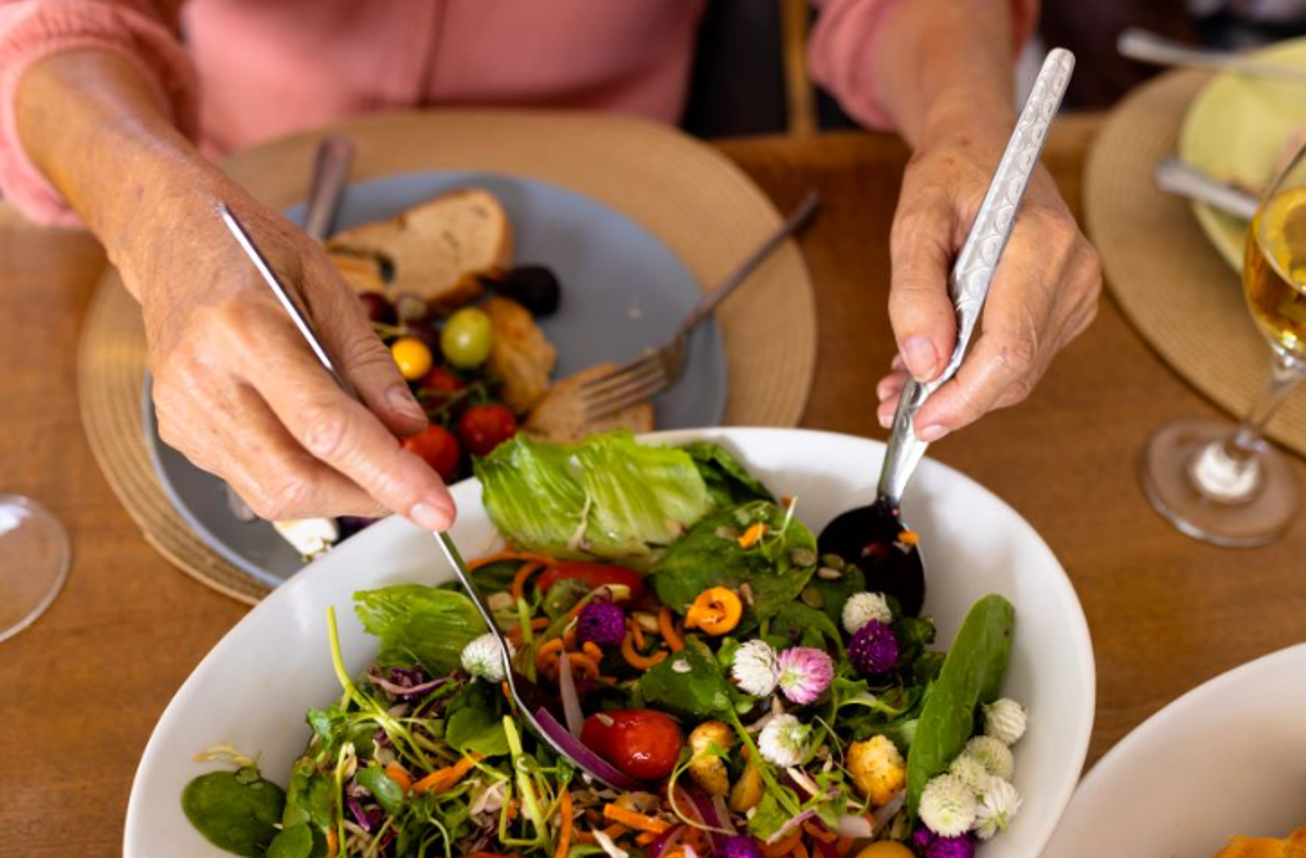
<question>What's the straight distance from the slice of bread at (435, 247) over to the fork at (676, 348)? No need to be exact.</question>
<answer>Approx. 13 cm</answer>
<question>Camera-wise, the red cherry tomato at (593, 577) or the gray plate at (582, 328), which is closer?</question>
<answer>The red cherry tomato</answer>
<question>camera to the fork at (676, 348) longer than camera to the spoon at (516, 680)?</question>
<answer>Yes</answer>
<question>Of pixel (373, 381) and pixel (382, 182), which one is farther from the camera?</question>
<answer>Pixel (382, 182)</answer>
